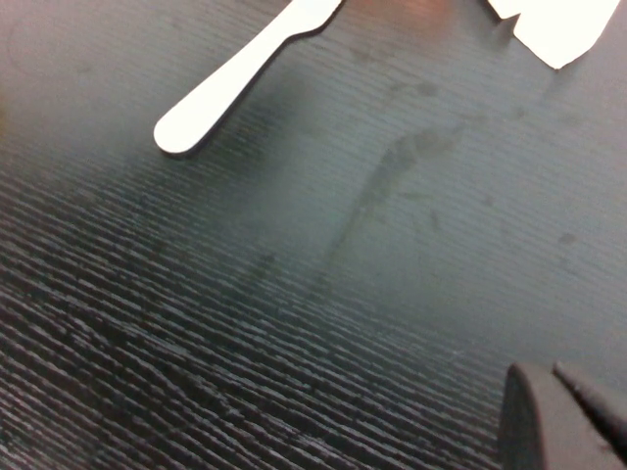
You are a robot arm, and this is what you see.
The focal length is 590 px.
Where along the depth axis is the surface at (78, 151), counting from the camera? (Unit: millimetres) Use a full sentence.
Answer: The camera's distance to the surface at (78, 151) comes out to 294 mm.
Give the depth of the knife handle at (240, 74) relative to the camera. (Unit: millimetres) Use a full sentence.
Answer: Looking through the camera, the knife handle at (240, 74) is about 313 mm away.
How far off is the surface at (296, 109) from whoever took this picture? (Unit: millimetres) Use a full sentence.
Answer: The estimated depth of the surface at (296, 109) from the camera is 305 mm.
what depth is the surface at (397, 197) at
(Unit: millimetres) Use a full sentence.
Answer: The distance from the camera to the surface at (397, 197) is 287 mm.
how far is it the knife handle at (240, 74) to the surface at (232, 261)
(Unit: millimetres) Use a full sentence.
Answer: The estimated distance from the surface at (232, 261) to the knife handle at (240, 74) is 105 mm.
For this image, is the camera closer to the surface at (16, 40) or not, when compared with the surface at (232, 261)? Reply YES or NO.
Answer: NO
